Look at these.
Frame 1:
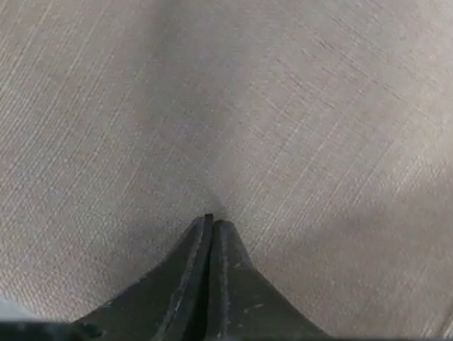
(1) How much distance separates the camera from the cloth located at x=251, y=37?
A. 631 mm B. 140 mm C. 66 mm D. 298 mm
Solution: B. 140 mm
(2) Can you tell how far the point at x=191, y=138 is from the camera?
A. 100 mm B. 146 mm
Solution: B. 146 mm
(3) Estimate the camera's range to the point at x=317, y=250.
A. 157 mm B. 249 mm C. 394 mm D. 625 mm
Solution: A. 157 mm
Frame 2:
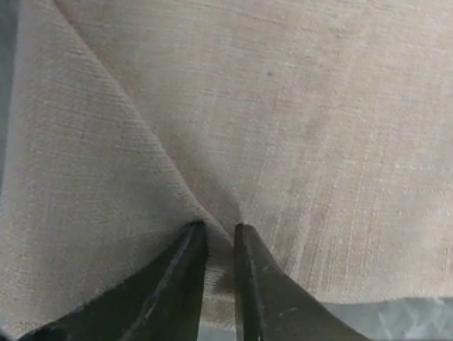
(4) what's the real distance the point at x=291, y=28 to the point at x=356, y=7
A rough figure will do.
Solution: 19 mm
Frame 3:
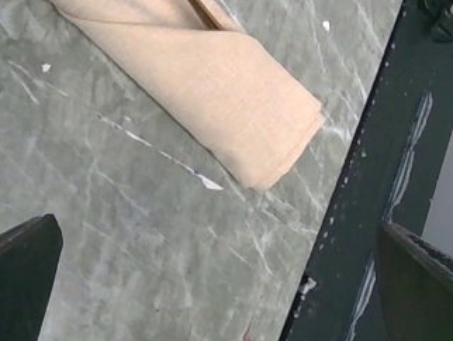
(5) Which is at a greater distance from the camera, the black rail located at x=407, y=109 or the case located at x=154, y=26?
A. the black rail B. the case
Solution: A. the black rail
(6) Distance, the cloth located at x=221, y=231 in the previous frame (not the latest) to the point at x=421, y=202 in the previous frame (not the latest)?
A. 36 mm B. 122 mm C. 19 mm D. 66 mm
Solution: D. 66 mm
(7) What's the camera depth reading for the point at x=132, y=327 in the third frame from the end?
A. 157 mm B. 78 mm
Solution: B. 78 mm
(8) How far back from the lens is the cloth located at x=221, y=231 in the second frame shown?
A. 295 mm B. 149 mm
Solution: B. 149 mm
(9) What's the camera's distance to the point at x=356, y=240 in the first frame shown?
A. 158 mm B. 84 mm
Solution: A. 158 mm
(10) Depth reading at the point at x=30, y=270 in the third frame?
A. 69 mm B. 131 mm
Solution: B. 131 mm
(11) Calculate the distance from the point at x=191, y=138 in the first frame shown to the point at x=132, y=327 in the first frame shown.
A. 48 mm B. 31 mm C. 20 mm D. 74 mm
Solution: D. 74 mm
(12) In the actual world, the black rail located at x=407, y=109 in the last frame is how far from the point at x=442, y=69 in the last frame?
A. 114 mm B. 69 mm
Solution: B. 69 mm
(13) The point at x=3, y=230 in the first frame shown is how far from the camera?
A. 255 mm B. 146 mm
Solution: B. 146 mm
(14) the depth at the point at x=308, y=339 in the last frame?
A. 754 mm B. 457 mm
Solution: B. 457 mm
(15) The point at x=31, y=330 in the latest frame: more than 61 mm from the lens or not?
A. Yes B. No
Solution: A. Yes
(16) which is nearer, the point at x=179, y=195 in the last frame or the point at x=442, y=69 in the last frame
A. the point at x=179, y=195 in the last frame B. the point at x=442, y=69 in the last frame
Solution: A. the point at x=179, y=195 in the last frame
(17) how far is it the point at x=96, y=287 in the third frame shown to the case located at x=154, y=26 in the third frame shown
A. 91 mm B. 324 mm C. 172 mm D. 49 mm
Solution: C. 172 mm
